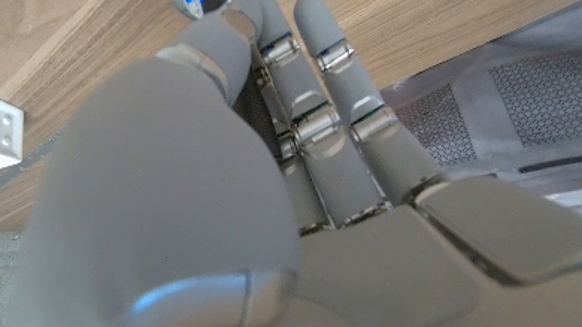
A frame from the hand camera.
Q: Find the depth of the spot at (x=12, y=96). I need it in metres.
A: 0.292
Q: Work out how far the spot at (x=520, y=26) is from the camera's viewpoint. I need it in metres.
A: 0.401
Q: Is the spot at (x=563, y=139) farther from the camera than the spot at (x=141, y=8), or is it the other way around?
A: spot at (x=563, y=139)
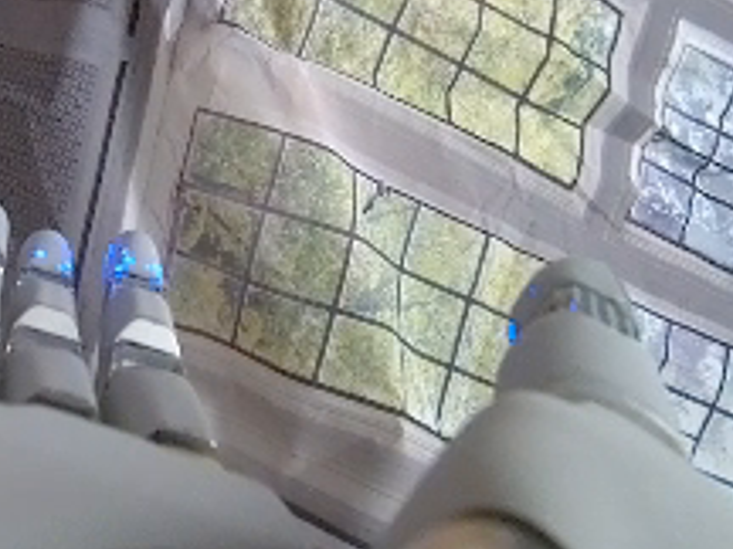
Q: Find the depth of the spot at (x=341, y=89). I need it in metres.
A: 0.610
Q: Work out how far the spot at (x=374, y=49) is from the camera's viewpoint. I need it in metres.
A: 0.626
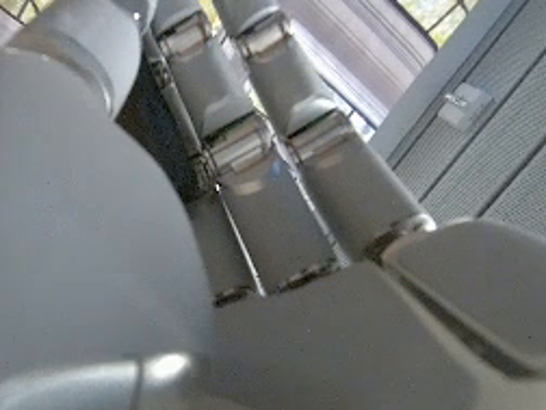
Q: Find the depth of the spot at (x=510, y=94). I need it in metres.
A: 1.507
Q: Work out how far the spot at (x=499, y=129) is from the camera's viewpoint. I need it in metres.
A: 1.494
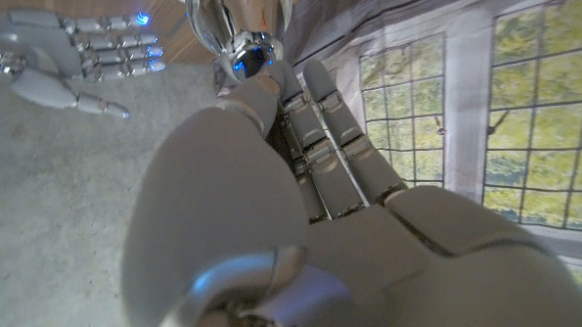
Q: Find the depth of the spot at (x=461, y=98). I need it in metres.
A: 0.423
Q: Work out how far the spot at (x=67, y=75) is from the camera's viewpoint. I need it in metres.
A: 0.309
